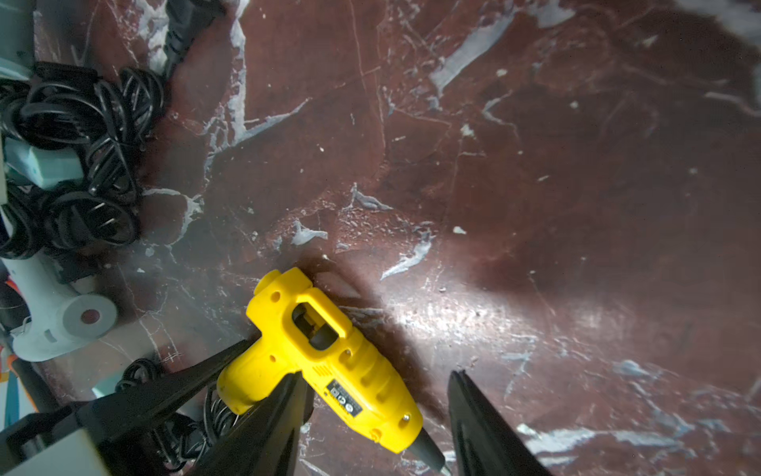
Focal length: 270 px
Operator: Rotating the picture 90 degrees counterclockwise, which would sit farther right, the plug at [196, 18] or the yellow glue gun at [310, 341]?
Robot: the yellow glue gun
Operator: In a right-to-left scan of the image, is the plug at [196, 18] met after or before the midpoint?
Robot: after
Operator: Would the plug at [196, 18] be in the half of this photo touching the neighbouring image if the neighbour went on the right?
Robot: no
